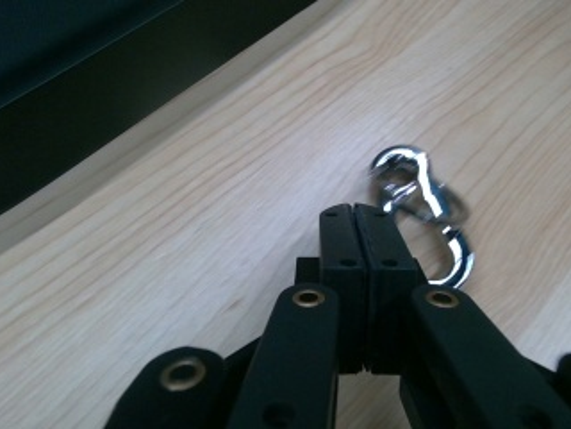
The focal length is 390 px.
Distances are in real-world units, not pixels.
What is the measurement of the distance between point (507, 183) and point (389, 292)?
0.073 meters

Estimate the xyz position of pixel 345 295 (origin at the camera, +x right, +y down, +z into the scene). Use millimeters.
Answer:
(12, 16, 74)

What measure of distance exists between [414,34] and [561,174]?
0.079 metres

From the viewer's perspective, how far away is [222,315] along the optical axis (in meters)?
0.109

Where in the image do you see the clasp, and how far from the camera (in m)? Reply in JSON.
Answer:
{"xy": [422, 201], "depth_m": 0.114}

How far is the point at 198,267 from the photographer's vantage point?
117 millimetres

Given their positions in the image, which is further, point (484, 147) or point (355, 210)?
point (484, 147)

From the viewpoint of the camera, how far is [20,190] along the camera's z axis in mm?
131

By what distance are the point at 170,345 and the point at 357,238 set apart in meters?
0.060

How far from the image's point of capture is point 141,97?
0.459ft

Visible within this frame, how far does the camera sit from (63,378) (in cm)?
10.6

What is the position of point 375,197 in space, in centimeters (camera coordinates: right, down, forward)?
(2.9, -0.5, 12.1)

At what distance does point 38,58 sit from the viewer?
0.165 metres

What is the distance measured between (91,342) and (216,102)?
8.9 cm

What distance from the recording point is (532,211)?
11.3cm

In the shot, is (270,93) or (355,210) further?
(270,93)

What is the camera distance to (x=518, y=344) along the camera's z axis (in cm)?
9.6

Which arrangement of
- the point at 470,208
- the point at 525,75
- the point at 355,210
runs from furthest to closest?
the point at 525,75, the point at 470,208, the point at 355,210
